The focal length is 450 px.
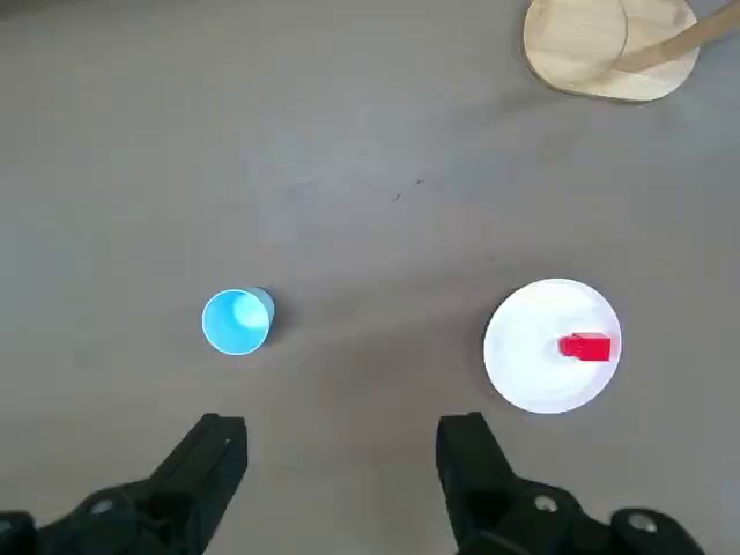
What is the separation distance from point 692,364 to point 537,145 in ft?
1.228

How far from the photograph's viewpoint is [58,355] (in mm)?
592

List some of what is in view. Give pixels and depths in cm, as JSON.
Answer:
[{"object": "pink plate", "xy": [531, 370], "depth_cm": 59.9}, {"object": "red block", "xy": [586, 346], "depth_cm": 57.4}, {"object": "stick", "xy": [682, 42], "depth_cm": 52.1}]

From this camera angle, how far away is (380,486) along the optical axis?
0.630 meters

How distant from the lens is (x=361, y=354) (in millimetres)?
601

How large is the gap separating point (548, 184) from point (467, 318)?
0.203 m

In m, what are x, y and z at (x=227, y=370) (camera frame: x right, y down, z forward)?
(-0.197, 0.119, 0.600)

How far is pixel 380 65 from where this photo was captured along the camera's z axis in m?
0.550

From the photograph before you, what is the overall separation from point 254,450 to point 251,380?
0.329ft

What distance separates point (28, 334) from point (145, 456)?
22.4 cm

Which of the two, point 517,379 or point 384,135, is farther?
point 517,379

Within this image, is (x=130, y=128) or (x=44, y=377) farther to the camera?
(x=44, y=377)

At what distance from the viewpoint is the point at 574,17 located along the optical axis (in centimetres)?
53.9

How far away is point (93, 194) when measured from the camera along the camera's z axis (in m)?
0.564

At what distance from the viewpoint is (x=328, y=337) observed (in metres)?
0.597

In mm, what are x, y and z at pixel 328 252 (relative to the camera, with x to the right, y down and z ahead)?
(-58, -38, 581)

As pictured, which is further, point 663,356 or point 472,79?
point 663,356

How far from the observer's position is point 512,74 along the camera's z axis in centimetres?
55.5
